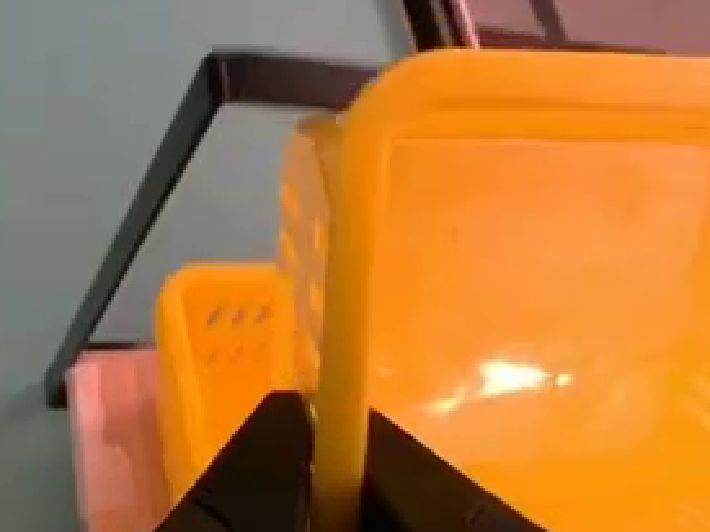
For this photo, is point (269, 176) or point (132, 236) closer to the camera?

point (132, 236)

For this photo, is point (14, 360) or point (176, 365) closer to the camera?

point (176, 365)

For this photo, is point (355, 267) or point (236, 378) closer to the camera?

point (355, 267)

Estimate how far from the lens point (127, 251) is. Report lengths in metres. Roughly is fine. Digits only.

0.19

